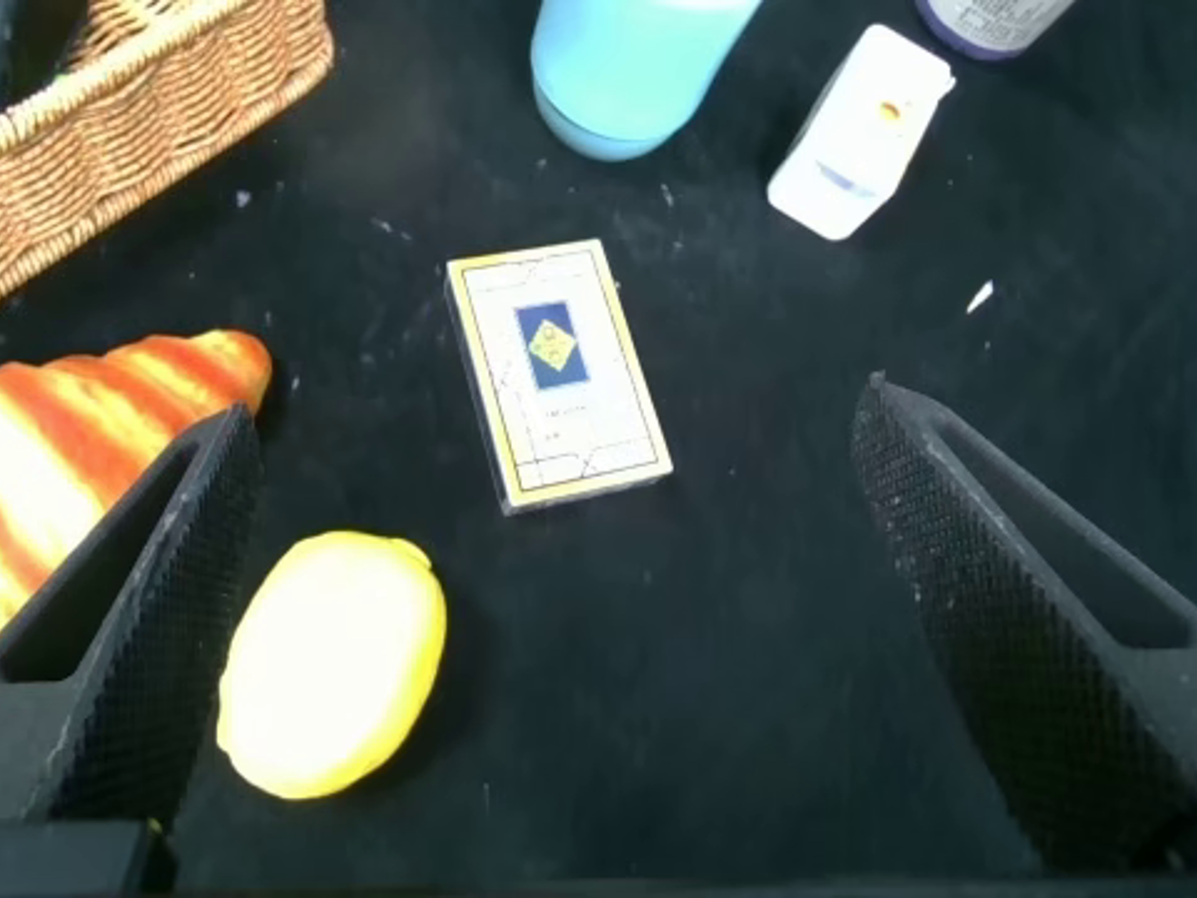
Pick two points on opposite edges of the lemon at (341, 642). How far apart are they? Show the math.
Actual size ≈ 7.6 cm
Edge pixels: (267, 791), (393, 539)
Size in pixels = √((393 - 267)² + (791 - 539)²) = 282 px
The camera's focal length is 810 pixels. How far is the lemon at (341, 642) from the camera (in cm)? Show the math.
Depth = focal length × actual size / size in pixels = 810 × 7.6 / 282 = 21.8 cm
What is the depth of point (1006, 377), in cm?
34.7
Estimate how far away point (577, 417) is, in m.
0.293
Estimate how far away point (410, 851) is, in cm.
25.4
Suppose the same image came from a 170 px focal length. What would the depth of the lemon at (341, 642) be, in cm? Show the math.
Depth = focal length × actual size / size in pixels = 170 × 7.6 / 282 = 4.6 cm
